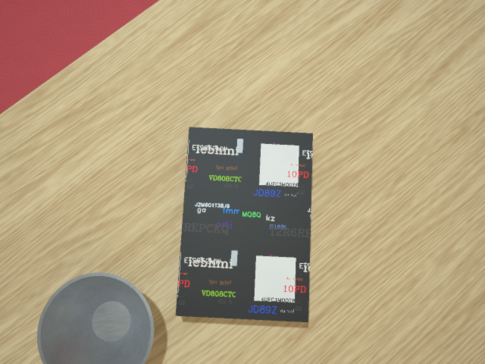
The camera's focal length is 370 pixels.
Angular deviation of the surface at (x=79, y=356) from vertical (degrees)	38
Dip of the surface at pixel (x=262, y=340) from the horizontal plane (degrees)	0
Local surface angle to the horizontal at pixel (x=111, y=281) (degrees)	58
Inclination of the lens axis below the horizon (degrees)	82
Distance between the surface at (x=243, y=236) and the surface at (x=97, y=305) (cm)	21.4
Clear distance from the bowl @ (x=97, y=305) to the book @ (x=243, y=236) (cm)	2.9
